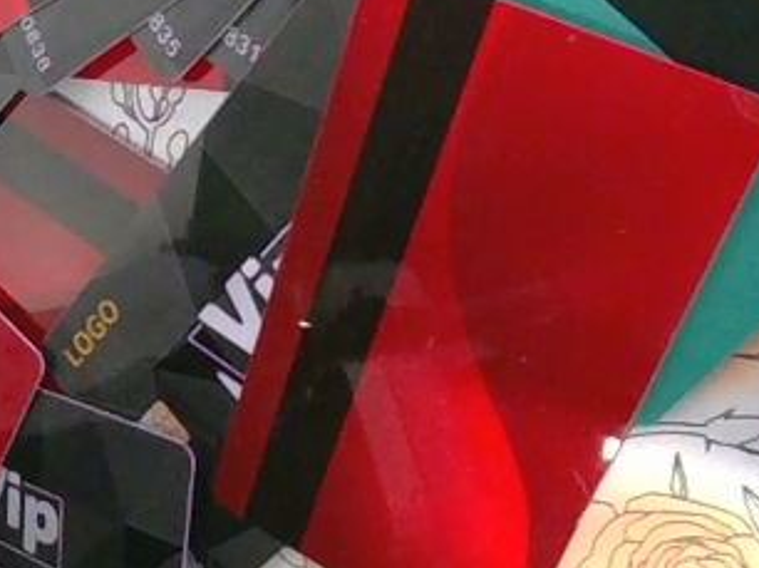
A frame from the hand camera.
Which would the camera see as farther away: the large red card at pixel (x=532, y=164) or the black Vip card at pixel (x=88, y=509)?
black Vip card

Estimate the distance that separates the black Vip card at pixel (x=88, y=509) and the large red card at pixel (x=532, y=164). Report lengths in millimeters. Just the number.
101

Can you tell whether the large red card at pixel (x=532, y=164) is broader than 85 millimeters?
No.

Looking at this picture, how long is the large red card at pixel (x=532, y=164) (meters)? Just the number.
0.085

